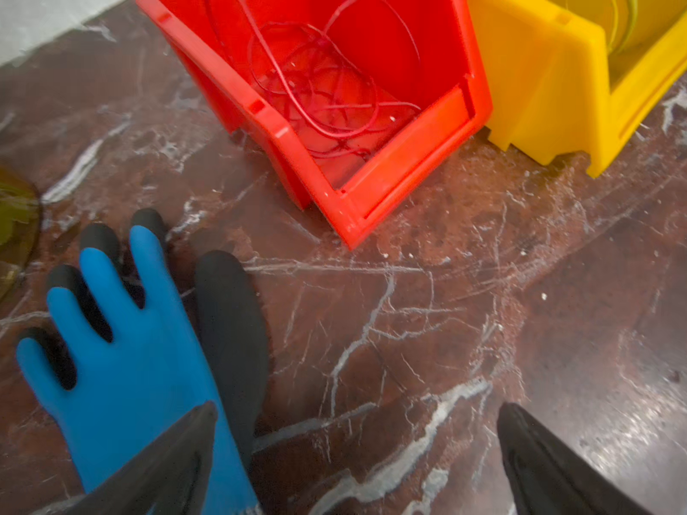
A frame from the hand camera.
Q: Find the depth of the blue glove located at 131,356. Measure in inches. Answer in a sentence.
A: Its depth is about 6.1 inches.
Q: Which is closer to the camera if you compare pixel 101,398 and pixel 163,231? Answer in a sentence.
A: It looks like pixel 101,398 is nearer.
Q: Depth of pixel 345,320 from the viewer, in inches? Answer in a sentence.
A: That's 6.7 inches.
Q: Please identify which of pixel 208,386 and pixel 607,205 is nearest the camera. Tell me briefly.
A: Going with pixel 208,386.
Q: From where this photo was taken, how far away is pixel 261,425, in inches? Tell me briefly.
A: Around 6.2 inches.
